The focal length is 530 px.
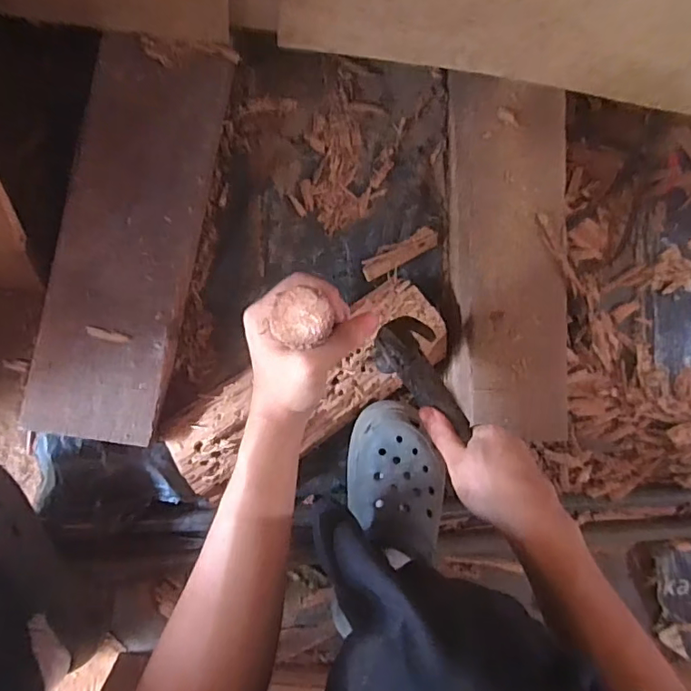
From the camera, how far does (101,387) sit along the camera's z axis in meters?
0.490

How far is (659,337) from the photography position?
2.261 ft

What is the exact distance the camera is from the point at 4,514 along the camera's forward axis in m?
0.472

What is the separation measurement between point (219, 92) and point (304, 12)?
10.9 centimetres

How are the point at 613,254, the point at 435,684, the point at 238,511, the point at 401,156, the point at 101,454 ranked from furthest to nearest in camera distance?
the point at 613,254 > the point at 401,156 > the point at 101,454 > the point at 238,511 > the point at 435,684

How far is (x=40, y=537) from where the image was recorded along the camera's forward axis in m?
0.500

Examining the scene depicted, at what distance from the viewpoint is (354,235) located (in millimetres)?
603

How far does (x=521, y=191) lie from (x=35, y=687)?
2.092 ft

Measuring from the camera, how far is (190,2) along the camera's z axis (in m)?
0.468

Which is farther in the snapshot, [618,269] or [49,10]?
[618,269]

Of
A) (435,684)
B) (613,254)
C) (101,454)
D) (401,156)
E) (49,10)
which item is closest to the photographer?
(435,684)

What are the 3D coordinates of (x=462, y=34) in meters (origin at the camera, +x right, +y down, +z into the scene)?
(0.111, -0.297, 0.508)

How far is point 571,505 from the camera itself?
63.0cm

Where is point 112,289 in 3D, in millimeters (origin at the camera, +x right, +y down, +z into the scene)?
(-217, -52, 494)

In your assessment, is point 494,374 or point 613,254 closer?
point 494,374

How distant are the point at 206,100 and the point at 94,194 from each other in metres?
0.140

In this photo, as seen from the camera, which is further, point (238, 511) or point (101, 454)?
point (101, 454)

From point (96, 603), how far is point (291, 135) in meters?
0.529

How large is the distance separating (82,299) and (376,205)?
0.325m

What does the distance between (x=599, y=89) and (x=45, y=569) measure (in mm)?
760

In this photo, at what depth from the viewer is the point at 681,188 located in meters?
0.716

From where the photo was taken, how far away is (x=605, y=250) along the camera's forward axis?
2.218 feet

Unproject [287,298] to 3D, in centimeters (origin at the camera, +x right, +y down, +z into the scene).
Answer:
(-3.7, -2.9, 33.5)
